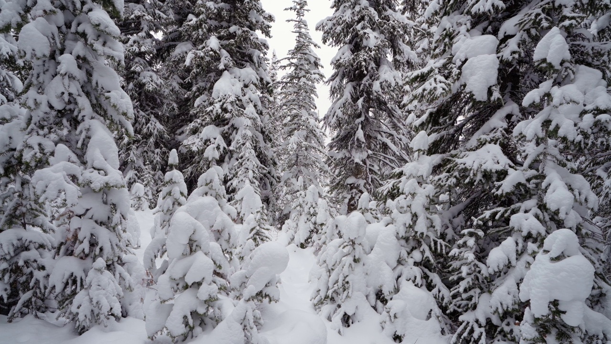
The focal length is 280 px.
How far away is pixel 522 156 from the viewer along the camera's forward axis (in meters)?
5.09

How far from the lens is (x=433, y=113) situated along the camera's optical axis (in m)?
6.63

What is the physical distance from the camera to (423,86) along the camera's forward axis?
5922mm

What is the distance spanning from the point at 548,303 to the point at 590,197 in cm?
186

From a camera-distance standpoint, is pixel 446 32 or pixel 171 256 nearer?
pixel 171 256

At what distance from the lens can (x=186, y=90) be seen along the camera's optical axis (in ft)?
57.8

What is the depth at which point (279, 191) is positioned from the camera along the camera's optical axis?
595 inches

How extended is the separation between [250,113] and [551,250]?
1221 cm

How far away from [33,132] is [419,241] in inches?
290

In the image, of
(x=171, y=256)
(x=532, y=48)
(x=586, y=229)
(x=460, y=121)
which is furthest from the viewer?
(x=460, y=121)

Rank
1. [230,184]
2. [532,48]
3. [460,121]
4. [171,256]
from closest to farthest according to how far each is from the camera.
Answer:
[171,256]
[532,48]
[460,121]
[230,184]

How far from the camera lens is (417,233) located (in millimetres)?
5809

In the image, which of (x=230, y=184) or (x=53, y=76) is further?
(x=230, y=184)

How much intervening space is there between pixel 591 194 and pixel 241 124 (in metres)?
12.3

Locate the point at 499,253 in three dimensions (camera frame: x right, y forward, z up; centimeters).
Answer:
(326, 463, -137)

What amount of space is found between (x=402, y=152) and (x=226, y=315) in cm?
1040

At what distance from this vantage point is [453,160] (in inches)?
242

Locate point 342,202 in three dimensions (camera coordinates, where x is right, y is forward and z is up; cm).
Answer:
(169, 1277, -143)

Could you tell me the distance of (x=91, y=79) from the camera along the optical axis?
4.80m

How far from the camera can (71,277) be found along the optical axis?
4.31m

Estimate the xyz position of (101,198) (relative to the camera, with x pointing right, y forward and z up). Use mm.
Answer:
(-3430, 4633, -445)

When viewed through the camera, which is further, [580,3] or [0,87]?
[0,87]

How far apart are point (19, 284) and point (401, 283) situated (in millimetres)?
6890
